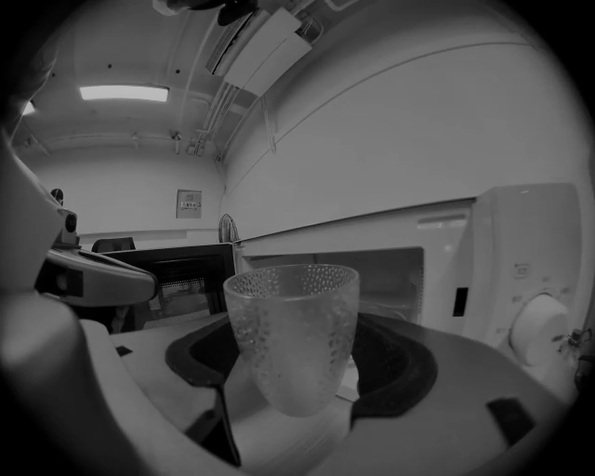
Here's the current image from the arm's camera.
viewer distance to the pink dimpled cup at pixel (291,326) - 53 mm.
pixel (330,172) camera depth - 894 mm.
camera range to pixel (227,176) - 2389 mm.
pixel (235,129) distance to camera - 1827 mm.
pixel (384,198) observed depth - 665 mm.
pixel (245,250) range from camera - 252 mm.
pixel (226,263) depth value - 254 mm.
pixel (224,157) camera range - 2470 mm.
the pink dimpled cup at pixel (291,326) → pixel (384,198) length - 820 mm.
